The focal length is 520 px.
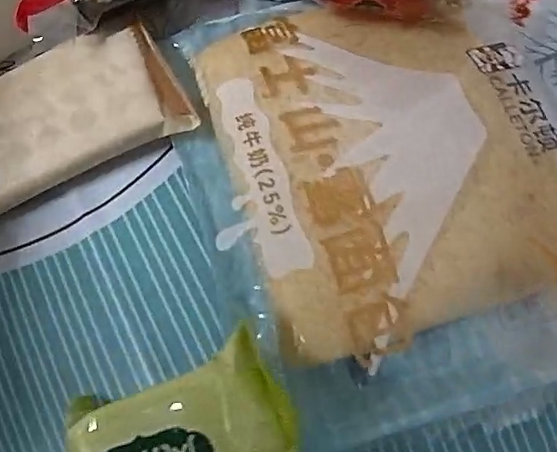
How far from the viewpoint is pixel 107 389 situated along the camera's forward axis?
0.14 m

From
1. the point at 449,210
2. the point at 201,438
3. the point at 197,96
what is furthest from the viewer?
the point at 197,96

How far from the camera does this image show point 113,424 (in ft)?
0.36

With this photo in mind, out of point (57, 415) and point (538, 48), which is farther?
point (538, 48)

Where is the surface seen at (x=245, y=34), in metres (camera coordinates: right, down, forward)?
(-0.008, -0.062, 0.156)

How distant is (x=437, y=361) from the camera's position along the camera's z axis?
5.46 inches

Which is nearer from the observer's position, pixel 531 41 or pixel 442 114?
pixel 442 114

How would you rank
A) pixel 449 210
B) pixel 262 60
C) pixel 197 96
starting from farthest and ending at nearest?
pixel 197 96
pixel 262 60
pixel 449 210

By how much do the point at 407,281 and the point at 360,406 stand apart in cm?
3.9

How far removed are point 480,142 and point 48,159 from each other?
125mm

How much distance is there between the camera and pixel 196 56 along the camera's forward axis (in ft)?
0.54

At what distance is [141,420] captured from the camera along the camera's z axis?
0.11m

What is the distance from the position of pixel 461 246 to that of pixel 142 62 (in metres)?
0.11

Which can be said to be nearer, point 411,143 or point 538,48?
point 411,143

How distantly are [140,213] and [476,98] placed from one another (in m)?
0.11

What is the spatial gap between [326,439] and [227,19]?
5.74 inches

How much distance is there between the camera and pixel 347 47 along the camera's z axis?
14.6 centimetres

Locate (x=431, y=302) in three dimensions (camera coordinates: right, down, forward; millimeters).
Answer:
(38, 17, 122)

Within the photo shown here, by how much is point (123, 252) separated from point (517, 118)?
12.6 cm

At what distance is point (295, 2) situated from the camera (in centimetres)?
16.7

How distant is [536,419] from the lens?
132 millimetres

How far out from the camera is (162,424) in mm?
105

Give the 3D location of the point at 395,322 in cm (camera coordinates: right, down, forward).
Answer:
(2.8, 2.2, 12.0)
